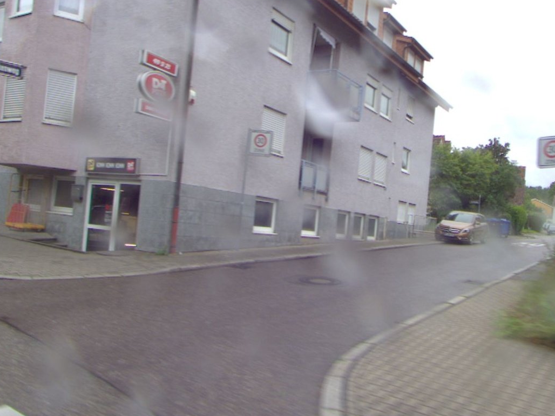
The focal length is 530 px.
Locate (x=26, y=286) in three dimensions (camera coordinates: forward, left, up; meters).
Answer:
(8.21, 3.82, -1.16)

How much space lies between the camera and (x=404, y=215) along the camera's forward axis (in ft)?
95.4

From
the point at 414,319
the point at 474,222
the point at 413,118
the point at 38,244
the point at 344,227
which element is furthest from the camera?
the point at 413,118

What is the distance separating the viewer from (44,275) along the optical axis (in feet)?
30.1

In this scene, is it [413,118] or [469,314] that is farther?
[413,118]

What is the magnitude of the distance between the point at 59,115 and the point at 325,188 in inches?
348

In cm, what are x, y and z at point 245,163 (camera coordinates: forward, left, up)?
(1450, 85, 116)

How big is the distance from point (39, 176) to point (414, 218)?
59.4ft

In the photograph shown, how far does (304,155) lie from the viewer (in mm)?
19296

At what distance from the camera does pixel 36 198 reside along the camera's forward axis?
1548cm

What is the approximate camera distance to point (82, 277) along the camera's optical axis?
936 centimetres

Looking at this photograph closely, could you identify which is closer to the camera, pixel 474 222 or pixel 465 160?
pixel 474 222

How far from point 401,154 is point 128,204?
14.9m

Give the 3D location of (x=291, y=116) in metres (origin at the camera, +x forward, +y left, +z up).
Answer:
(16.54, -0.45, 2.73)

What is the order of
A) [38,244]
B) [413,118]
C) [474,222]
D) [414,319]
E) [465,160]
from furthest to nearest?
[465,160] → [413,118] → [474,222] → [38,244] → [414,319]

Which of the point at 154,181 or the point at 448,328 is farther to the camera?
the point at 154,181

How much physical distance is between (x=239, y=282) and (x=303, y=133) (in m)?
8.13

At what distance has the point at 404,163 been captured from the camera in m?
29.3

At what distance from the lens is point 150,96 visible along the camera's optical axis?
1202 centimetres

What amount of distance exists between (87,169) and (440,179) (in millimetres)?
30976

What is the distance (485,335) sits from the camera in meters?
6.84

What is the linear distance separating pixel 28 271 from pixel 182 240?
4180mm

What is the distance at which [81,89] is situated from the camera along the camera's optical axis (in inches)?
574
